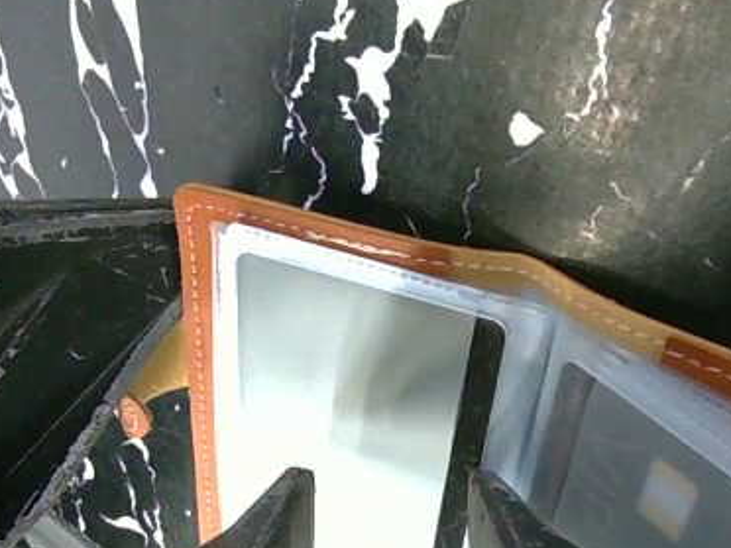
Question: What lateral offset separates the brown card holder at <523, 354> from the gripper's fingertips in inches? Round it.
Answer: 1 right

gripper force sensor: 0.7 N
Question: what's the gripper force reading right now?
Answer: 0.7 N

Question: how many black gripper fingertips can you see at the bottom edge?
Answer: there are two black fingertips.

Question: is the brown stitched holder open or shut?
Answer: it's open

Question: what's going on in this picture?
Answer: a gripper is held over an open brown stitched holder with clear plastic sleeves, lying on a black surface with white marble-like veins, with a dark scuffed object off to the left.

